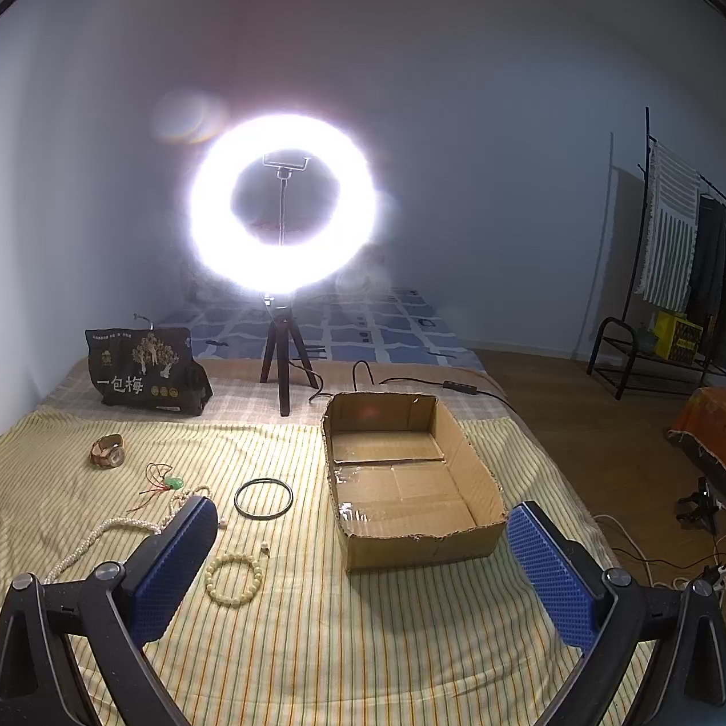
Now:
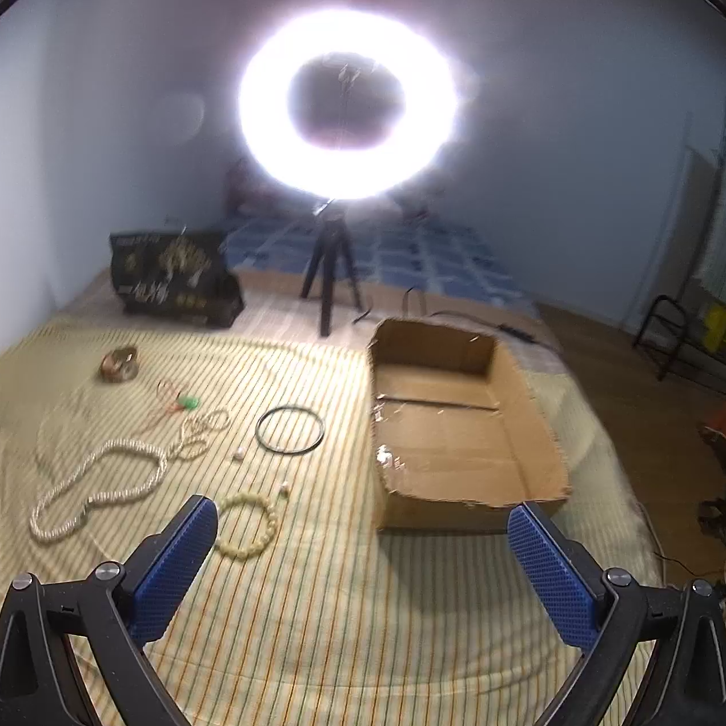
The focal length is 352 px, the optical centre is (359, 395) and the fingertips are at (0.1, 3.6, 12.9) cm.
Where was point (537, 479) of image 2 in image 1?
[481, 512]
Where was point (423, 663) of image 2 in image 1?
[402, 675]
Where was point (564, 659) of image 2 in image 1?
[540, 659]
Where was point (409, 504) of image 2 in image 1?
[366, 544]
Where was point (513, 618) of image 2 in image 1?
[477, 629]
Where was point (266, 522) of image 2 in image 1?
[252, 575]
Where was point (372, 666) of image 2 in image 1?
[357, 681]
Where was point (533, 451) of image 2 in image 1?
[476, 489]
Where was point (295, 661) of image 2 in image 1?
[290, 685]
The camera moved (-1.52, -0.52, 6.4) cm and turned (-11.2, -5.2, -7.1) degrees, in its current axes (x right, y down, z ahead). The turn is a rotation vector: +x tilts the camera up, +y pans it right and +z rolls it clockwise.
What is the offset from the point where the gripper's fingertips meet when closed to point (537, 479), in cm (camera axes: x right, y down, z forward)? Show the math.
Match in image 1: (481, 512)
Lens distortion: too large to triangulate
Estimated depth ~ 31.0 cm
Right of the camera ~ 17.6 cm
Down from the camera ~ 8.3 cm
Offset = (right, down, depth) - fingertips = (17.6, 8.3, 31.0) - (0.1, 3.6, 12.9) = (17.5, 4.7, 18.1) cm
Would the fingertips close on that exact spot? no
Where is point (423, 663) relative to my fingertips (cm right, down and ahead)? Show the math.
Match in image 1: (402, 675)
Lens distortion: too large to triangulate
Estimated depth ~ 19.9 cm
Right of the camera ~ 4.6 cm
Down from the camera ~ 19.5 cm
Offset = (right, down, depth) - fingertips = (4.6, 19.5, 19.9) - (0.1, 3.6, 12.9) = (4.5, 15.9, 7.0) cm
Would the fingertips close on that exact spot? no
